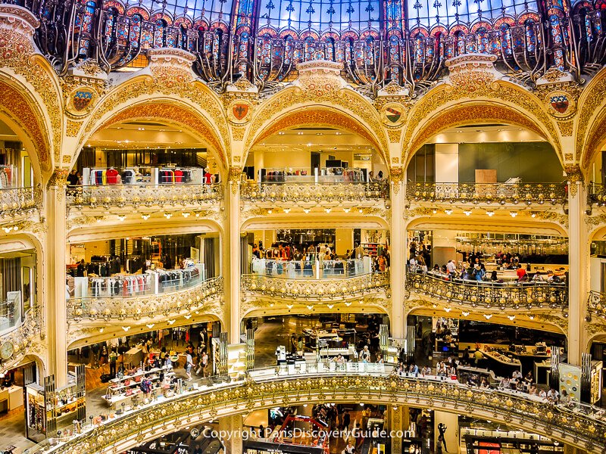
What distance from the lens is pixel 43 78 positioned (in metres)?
22.5

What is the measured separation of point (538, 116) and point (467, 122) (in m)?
3.92

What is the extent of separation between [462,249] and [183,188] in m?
17.4

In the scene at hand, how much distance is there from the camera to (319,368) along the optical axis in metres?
29.6

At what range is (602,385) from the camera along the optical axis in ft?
92.2

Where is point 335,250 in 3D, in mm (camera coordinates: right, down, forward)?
(2177, 1576, 39312)

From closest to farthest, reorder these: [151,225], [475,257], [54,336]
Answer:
[54,336]
[151,225]
[475,257]

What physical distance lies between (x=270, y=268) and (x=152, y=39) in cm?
1231

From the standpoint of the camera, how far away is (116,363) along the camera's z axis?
2950cm

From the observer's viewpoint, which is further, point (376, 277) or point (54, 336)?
point (376, 277)

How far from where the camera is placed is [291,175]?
1220 inches

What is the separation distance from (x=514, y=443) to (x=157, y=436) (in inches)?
659

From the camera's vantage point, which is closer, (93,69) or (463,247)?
(93,69)

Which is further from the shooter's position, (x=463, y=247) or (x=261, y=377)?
(x=463, y=247)

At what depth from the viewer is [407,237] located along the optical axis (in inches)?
1375

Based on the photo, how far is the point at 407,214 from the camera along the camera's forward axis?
31297mm

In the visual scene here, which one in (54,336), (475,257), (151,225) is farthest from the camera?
(475,257)

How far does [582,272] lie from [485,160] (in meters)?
9.87

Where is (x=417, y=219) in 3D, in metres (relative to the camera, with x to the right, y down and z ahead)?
(6.03, -0.42, 31.48)

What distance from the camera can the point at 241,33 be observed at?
2844cm

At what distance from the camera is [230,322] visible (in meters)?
30.0

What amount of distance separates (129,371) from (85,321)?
368 cm

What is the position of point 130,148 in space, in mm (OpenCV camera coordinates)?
(-10490, -4772, 36219)
